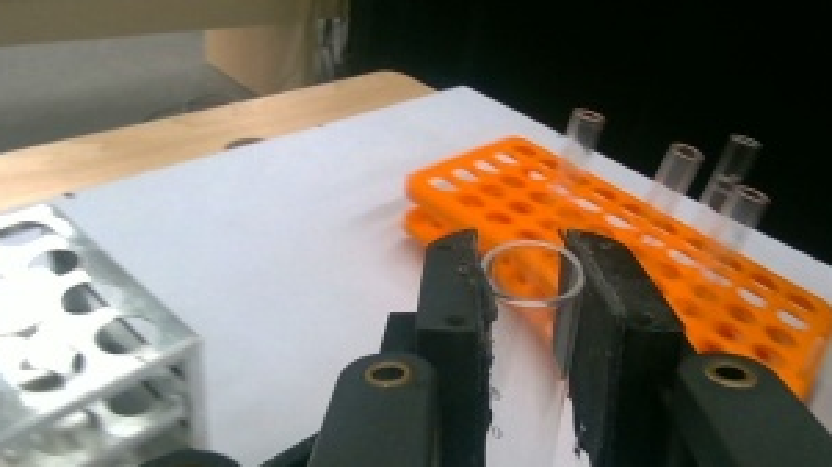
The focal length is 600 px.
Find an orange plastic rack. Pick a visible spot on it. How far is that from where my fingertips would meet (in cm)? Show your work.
Where the fingertips would meet: at (514, 283), depth ≈ 11.2 cm
Orange plastic rack: at (493, 189), depth ≈ 37.9 cm
Forward = object depth - fingertip depth = 37.9 - 11.2 = 26.7 cm
Right of the fingertips ≈ 1.0 cm
Down from the fingertips ≈ -5.5 cm
Total distance = √(forward² + right² + down²) = √(26.7² + 1.0² + (-5.5)²) = 27.3 cm
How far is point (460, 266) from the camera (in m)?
0.093
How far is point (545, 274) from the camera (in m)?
0.094
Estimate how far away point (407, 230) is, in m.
0.379
